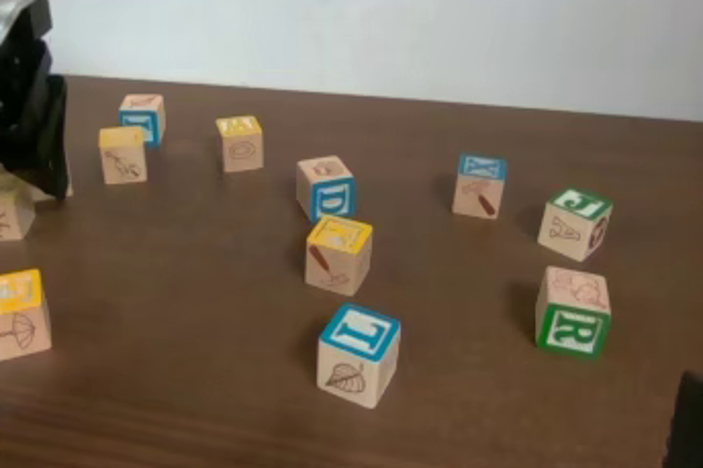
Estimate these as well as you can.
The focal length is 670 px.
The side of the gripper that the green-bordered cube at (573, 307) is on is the right.
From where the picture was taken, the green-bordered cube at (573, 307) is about 332 mm away.
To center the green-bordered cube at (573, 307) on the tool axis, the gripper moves 140 mm right and 128 mm down.
